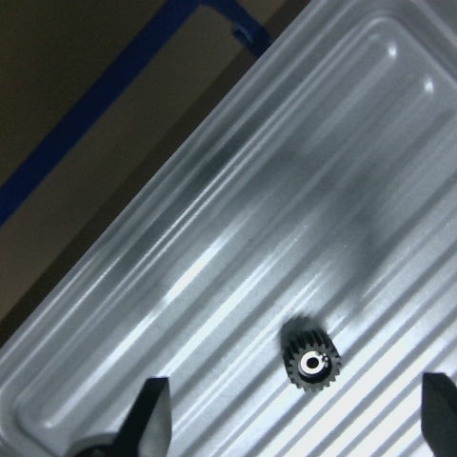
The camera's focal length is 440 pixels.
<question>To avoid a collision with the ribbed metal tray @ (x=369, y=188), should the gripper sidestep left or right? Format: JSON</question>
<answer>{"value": "left"}</answer>
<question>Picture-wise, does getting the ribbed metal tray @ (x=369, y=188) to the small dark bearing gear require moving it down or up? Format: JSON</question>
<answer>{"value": "down"}</answer>
